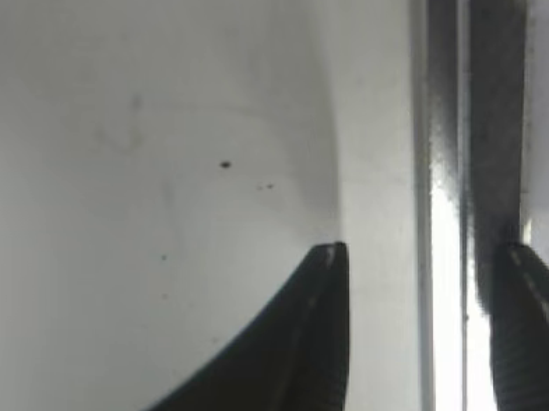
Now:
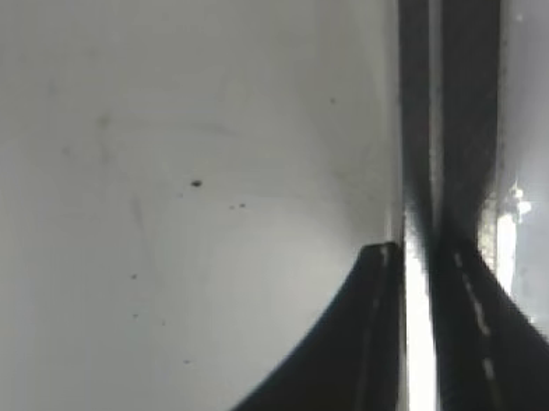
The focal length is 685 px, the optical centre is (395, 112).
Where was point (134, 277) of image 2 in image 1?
[165, 258]
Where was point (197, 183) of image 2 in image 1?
[226, 165]
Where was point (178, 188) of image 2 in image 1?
[206, 170]
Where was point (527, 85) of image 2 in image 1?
out of view
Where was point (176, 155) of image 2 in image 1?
[206, 138]
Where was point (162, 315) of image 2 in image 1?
[192, 295]
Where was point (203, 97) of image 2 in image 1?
[232, 79]
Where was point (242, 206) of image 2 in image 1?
[270, 187]
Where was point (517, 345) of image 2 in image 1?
on the gripper
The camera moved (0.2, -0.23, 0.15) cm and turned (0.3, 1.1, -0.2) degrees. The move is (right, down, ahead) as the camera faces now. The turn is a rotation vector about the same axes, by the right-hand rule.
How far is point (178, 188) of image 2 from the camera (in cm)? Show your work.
Match in image 1: (206, 170)
Lens distortion: small
With the camera's turn undone = (206, 170) rotated by (-0.3, -1.1, 0.2) degrees = (191, 173)
Shift in y = 173 - 188 = -15 px
Pixels from centre = 173 - 112 = 61 px
Depth = (focal length * move down - pixels from centre * move ahead) / shift = (685 * (-0.23) - 61 * 0.15) / (-15) = (-157.55 - 9.15) / (-15) = -166.7 / (-15) = 11.1 cm
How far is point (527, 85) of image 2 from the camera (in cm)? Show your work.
Match in image 1: out of view, so can't triangulate
Depth: about 10.9 cm
